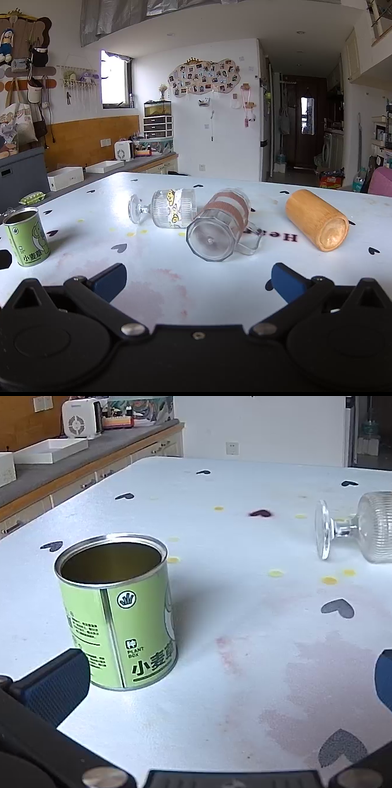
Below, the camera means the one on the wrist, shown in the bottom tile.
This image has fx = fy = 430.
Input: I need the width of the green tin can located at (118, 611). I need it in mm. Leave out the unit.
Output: 67
